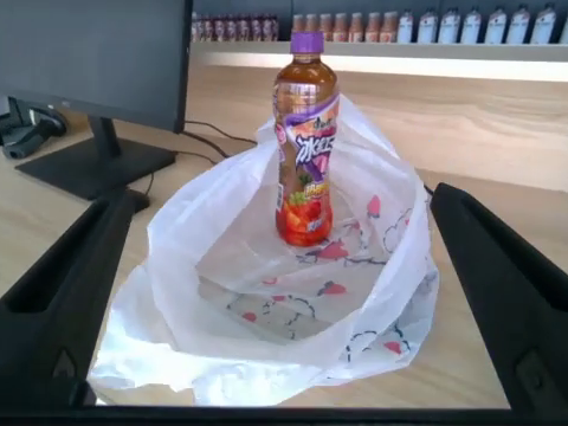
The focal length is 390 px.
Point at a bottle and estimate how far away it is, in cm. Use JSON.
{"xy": [307, 90], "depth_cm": 34.5}
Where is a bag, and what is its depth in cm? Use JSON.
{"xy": [253, 318], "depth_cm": 33.7}
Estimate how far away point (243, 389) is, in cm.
20.1
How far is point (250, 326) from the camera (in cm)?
33.1
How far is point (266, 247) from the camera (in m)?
0.42
